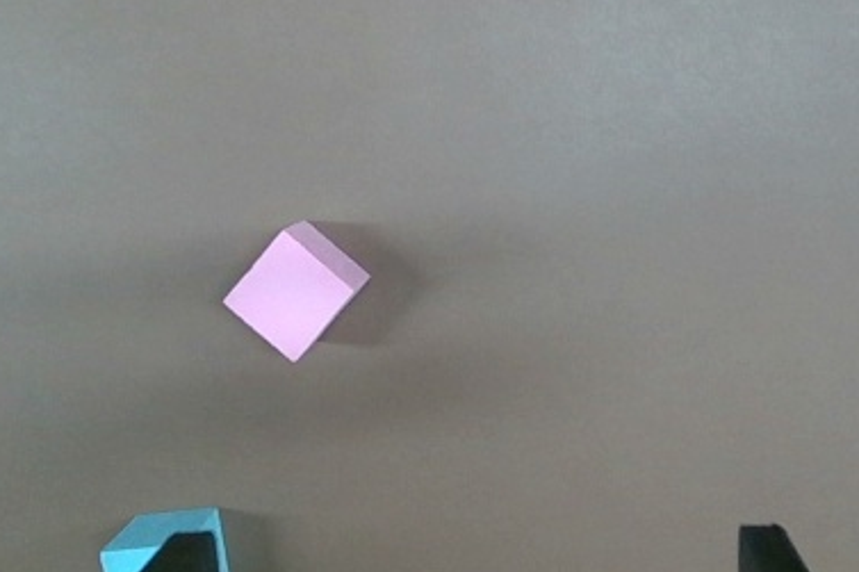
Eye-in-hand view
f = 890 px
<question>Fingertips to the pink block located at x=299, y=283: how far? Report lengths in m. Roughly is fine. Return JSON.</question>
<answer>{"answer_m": 0.41}</answer>
